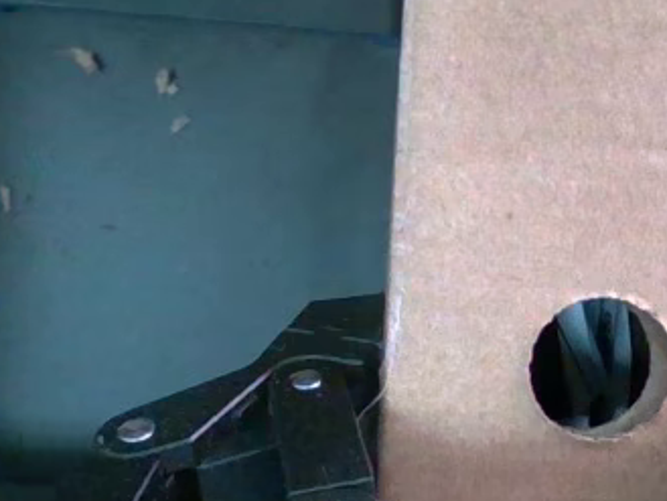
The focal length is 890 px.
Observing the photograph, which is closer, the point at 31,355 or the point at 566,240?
the point at 566,240

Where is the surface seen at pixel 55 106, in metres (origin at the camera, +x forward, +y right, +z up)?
(0.352, -0.100, 0.053)

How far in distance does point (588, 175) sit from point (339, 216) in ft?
0.784

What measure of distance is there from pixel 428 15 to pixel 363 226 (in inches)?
9.34

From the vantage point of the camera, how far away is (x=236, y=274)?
0.355 metres

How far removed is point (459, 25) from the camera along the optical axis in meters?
0.116

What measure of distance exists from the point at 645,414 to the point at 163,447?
63 millimetres

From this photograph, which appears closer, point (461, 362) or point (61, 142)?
point (461, 362)

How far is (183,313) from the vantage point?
1.171ft

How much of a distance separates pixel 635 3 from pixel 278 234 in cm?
24.9

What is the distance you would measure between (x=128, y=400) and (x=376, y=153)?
13.5 cm

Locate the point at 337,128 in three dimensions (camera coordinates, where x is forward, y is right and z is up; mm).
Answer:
(348, 3, 47)

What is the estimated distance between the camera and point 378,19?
332 millimetres

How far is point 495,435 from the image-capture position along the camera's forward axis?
0.119m

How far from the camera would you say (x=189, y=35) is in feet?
1.134

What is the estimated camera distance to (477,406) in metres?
0.119

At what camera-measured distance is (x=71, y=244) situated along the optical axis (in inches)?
14.03

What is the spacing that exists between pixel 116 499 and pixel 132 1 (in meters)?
0.265

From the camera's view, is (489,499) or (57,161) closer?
(489,499)

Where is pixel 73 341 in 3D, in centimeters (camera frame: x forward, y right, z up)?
(35.9, -9.6, -3.5)

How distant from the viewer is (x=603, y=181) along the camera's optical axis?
0.115 metres
